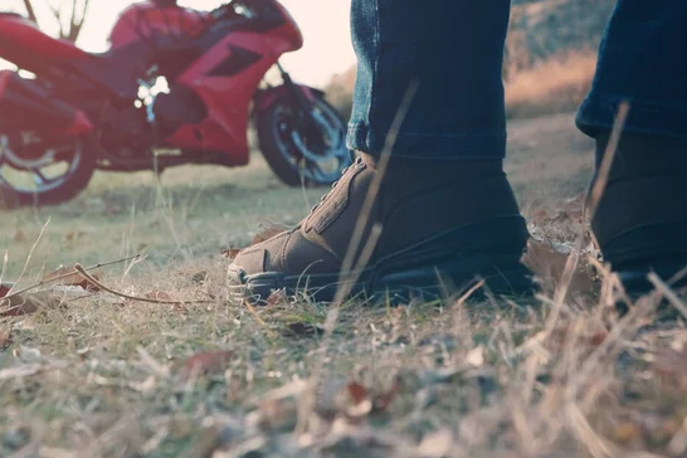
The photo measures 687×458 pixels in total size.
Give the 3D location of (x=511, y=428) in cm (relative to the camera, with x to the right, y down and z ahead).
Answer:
(16, 19, 73)

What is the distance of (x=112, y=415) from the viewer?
87 centimetres

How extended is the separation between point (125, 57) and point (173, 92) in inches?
13.6

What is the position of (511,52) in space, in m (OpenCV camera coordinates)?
(2.67, -2.81, 12.30)

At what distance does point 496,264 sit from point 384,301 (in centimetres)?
20

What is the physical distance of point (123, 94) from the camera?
4480mm

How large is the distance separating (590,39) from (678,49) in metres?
13.3

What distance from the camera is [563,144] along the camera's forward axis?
19.4ft

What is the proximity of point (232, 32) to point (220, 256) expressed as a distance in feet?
10.0

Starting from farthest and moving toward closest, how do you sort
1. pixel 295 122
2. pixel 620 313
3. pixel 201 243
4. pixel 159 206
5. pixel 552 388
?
1. pixel 295 122
2. pixel 159 206
3. pixel 201 243
4. pixel 620 313
5. pixel 552 388

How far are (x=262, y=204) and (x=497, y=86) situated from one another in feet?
10.8

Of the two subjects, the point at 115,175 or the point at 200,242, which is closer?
the point at 200,242

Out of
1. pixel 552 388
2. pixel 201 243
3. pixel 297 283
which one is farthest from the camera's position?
pixel 201 243

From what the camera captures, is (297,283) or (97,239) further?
(97,239)

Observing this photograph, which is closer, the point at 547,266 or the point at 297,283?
the point at 547,266

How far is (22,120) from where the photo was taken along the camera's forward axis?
424 centimetres

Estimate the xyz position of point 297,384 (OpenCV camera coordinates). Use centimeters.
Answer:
(-5, 17, 86)

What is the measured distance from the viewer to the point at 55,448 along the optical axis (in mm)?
792

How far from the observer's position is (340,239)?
1395 mm

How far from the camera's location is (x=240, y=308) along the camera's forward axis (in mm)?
1399

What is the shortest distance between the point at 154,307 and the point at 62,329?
19 centimetres

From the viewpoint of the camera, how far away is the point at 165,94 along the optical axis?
182 inches

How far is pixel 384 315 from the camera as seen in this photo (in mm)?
1292
